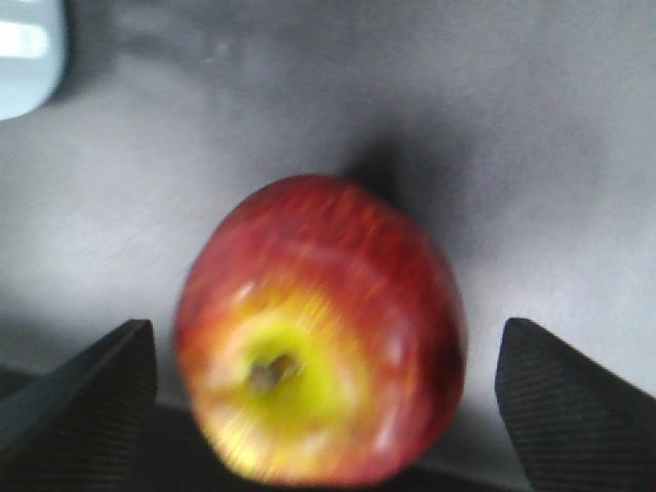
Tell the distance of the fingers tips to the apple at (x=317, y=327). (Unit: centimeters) 1.9 cm.
